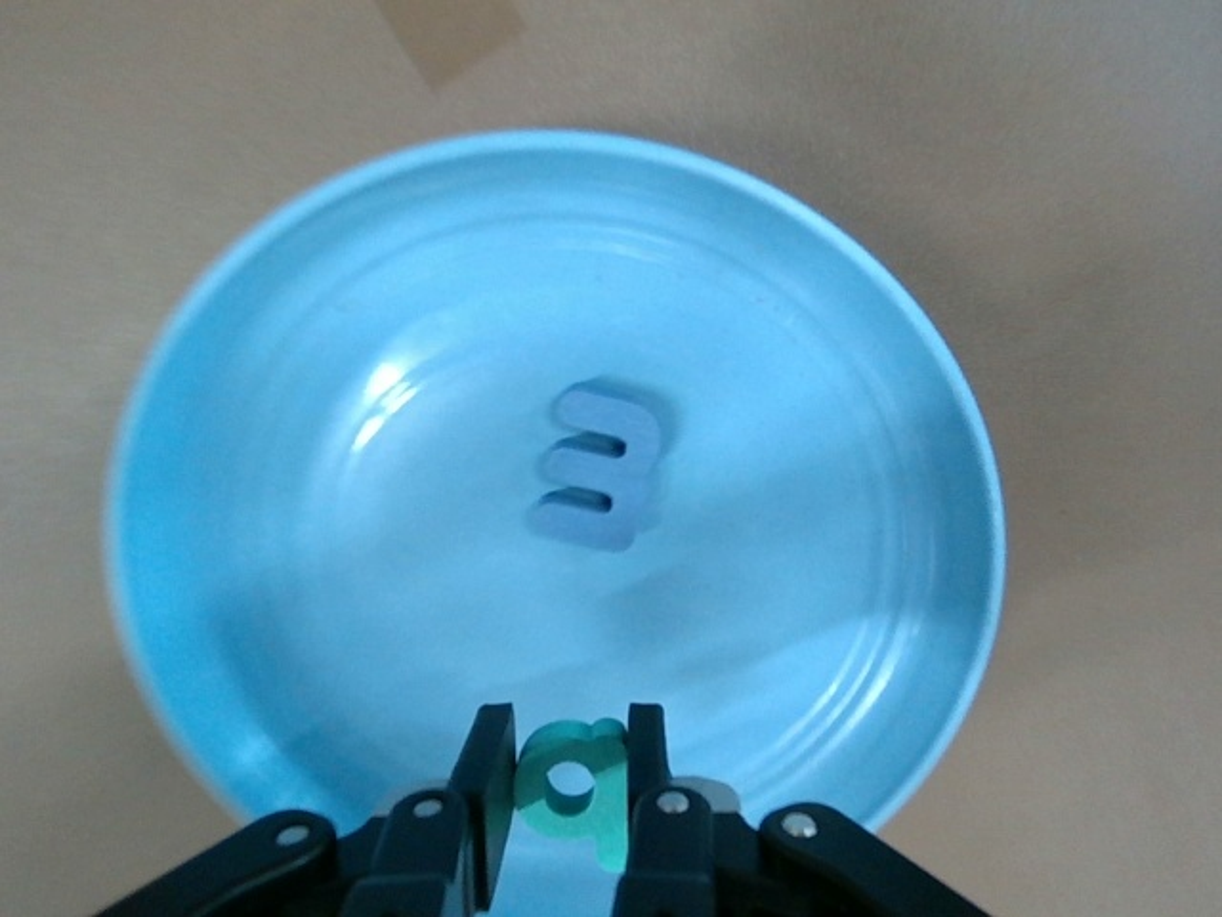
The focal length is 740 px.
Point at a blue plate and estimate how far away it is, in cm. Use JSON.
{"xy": [346, 574], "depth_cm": 18.3}
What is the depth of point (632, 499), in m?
0.171
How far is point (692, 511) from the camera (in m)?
0.177
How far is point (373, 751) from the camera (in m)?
0.197
